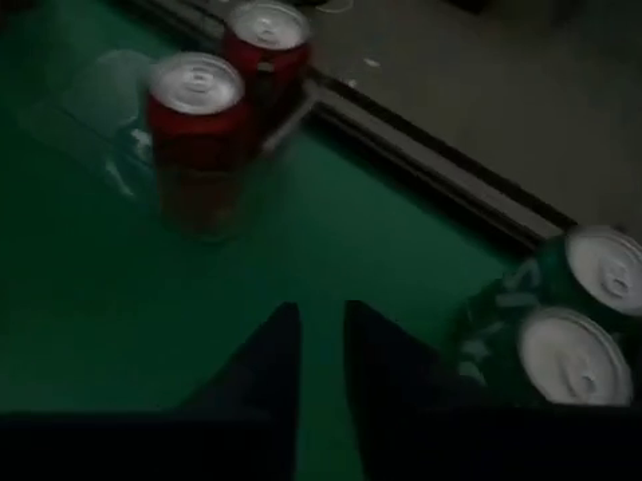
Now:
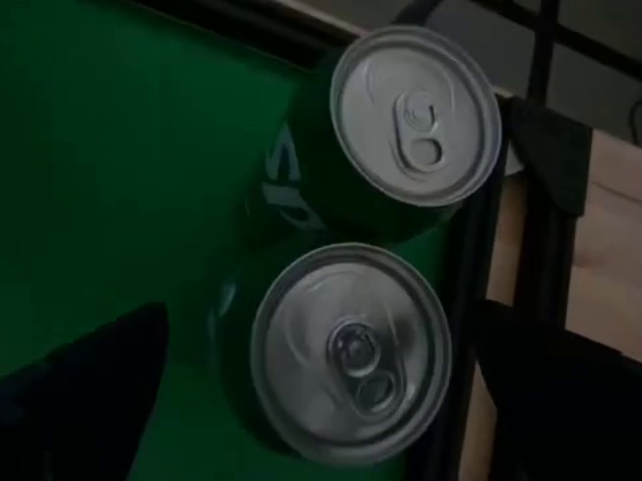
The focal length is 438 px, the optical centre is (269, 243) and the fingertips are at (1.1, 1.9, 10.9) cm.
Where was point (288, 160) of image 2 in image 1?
[531, 277]
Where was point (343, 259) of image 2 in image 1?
[561, 317]
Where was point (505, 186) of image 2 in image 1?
out of view
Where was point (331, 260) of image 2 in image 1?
[558, 317]
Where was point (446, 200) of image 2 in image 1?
[634, 313]
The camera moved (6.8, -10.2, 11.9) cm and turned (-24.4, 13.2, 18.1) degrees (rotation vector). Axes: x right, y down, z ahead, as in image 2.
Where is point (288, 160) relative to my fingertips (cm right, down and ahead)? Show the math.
Same point in image 1: (531, 277)
Lens distortion: small
Without the rotation = (531, 277) rotated by (24.4, -13.2, -18.1) degrees = (395, 23)
Disparity in y = 23 - 160 = -137 px
Pixels from centre = 23 - 243 = -220 px
Depth = (focal length * move down - pixels from centre * move ahead) / disparity = (438 * (-10.2) - (-220) * 11.9) / (-137) = (-4467.6 - (-2618)) / (-137) = -1849.6 / (-137) = 13.5 cm
Right of the camera = (x - centre x) * depth / focal length = (288 - 269) * 13.5 / 438 = 0.6 cm
Down from the camera = (y - centre y) * depth / focal length = (160 - 243) * 13.5 / 438 = -2.6 cm
Offset = (right, down, depth) - fingertips = (0.6, -2.6, 13.5) - (1.1, 1.9, 10.9) = (-0.5, -4.5, 2.6) cm
Between the fingers? no
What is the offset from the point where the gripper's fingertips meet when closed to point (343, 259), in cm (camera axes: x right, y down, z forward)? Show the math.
Same point in image 1: (561, 317)
Lens distortion: small
Without the rotation = (561, 317) rotated by (24.4, -13.2, -18.1) degrees = (424, 56)
Disparity in y = 56 - 259 = -203 px
Pixels from centre = 56 - 243 = -187 px
Depth = (focal length * move down - pixels from centre * move ahead) / disparity = (438 * (-10.2) - (-187) * 11.9) / (-203) = (-4467.6 - (-2225.3)) / (-203) = -2242.3 / (-203) = 11.0 cm
Right of the camera = (x - centre x) * depth / focal length = (343 - 269) * 11.0 / 438 = 1.9 cm
Down from the camera = (y - centre y) * depth / focal length = (259 - 243) * 11.0 / 438 = 0.4 cm
Offset = (right, down, depth) - fingertips = (1.9, 0.4, 11.0) - (1.1, 1.9, 10.9) = (0.8, -1.5, 0.1) cm
Between the fingers? maybe
